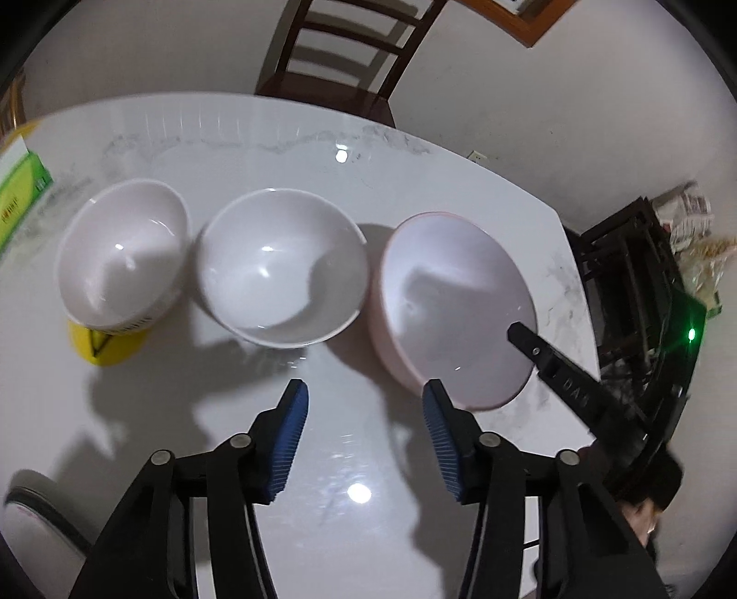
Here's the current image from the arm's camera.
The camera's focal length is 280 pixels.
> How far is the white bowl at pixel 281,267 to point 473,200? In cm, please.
around 30.3 cm
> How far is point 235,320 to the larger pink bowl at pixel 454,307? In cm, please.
around 19.6 cm
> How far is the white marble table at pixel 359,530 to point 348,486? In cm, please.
around 4.4 cm
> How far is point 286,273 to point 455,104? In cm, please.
around 102.4 cm
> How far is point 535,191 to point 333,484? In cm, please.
around 164.4 cm
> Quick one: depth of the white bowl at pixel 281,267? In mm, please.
around 236 mm
